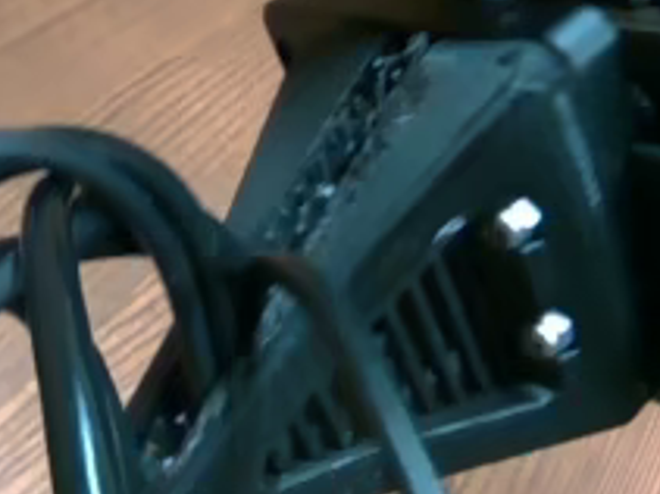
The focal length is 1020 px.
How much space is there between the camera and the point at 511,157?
0.471ft

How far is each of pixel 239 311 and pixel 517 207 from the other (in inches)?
1.61

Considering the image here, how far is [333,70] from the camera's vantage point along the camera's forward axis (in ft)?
0.547

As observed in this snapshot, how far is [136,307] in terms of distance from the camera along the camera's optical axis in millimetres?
608

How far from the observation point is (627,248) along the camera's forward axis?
0.158 m

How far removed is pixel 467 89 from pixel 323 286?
0.033 metres

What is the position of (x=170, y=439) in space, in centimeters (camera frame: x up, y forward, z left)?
(-2.7, 14.2, 2.3)

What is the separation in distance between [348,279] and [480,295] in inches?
1.01

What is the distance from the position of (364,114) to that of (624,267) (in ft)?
0.143

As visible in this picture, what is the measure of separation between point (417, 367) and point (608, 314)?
0.029 m

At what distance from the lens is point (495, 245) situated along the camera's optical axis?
15.0 centimetres

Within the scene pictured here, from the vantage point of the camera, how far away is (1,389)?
1.773 feet

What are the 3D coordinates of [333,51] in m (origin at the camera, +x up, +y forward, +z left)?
(0.032, 0.171, 0.000)

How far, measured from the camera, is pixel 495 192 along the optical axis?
145 millimetres

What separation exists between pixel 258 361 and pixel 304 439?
1.5 cm

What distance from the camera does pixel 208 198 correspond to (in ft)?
2.259

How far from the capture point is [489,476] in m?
0.632

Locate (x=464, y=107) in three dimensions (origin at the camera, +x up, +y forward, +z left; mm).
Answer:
(19, 143, -17)
